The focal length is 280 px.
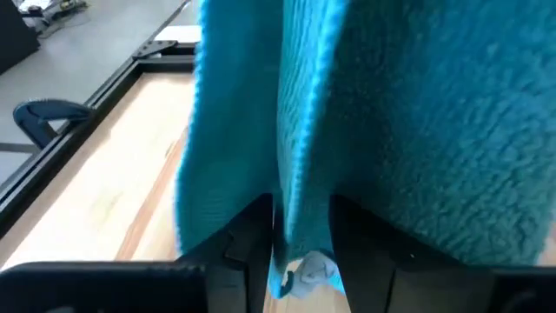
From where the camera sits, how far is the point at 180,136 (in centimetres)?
33.3

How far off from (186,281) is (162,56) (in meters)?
0.49

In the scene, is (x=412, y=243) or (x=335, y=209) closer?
(x=412, y=243)

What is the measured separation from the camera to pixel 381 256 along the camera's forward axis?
0.07 metres

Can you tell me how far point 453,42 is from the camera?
0.07m

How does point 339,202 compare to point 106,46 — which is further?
point 106,46

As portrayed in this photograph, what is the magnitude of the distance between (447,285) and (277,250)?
2.58 inches

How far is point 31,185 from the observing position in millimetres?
290

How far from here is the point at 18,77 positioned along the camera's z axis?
6.863 feet

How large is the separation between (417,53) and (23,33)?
3.21 meters

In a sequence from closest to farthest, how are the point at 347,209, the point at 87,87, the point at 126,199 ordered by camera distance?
1. the point at 347,209
2. the point at 126,199
3. the point at 87,87

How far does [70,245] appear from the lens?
24.7cm

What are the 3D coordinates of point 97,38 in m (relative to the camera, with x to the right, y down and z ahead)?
(-1.619, -1.067, 2.468)

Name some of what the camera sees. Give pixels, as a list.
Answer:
- teal towel (299,209)

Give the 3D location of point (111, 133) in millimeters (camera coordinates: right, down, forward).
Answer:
(-209, -32, 346)

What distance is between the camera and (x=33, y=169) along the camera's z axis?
0.981 ft

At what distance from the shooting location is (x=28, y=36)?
2300 millimetres

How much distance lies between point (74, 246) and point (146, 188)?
0.252 ft
